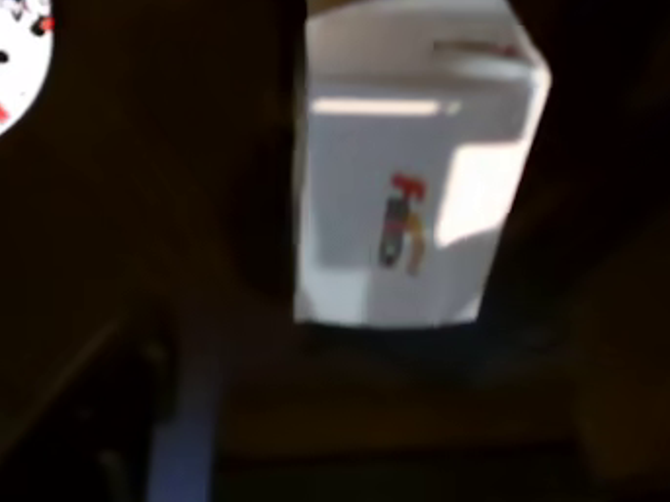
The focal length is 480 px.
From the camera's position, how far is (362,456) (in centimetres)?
27.7

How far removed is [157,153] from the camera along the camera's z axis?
0.533ft

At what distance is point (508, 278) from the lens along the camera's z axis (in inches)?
8.91

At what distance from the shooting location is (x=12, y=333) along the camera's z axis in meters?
0.191

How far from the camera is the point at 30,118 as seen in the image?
145mm

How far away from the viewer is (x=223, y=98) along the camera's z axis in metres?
0.157

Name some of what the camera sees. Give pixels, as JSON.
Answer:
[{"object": "servo box", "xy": [413, 163]}]
